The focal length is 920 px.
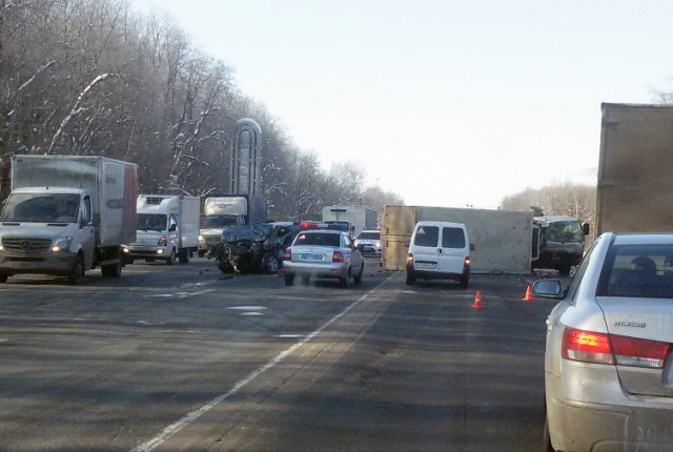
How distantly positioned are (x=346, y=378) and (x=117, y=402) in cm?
261

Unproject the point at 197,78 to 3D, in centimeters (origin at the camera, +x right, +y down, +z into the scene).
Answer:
(-1168, -1239, 7706)

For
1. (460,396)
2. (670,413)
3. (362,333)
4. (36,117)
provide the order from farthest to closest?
1. (36,117)
2. (362,333)
3. (460,396)
4. (670,413)

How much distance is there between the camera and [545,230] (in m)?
39.2

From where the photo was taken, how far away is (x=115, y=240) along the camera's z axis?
84.6ft

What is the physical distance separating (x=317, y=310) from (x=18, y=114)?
27.4 m

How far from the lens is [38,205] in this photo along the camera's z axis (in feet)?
75.4

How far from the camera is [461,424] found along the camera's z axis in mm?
7695

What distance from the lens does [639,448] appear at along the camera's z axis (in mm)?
5074

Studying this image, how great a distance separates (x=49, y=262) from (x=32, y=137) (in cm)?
2244

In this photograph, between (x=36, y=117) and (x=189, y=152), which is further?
(x=189, y=152)

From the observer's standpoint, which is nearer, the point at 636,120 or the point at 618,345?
the point at 618,345

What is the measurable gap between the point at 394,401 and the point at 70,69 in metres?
42.6

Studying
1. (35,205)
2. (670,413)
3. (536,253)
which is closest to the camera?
(670,413)

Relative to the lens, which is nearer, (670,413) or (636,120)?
(670,413)

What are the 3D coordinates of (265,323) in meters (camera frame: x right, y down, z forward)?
(-1.18, 1.62, 15.32)

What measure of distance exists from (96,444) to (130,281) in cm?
1893

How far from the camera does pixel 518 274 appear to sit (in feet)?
115

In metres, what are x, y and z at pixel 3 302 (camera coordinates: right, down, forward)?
(-6.45, 1.48, 17.81)

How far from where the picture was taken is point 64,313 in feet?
52.3

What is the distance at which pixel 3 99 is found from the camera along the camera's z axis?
37.9 meters

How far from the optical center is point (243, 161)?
66688mm

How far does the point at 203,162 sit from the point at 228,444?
237 feet
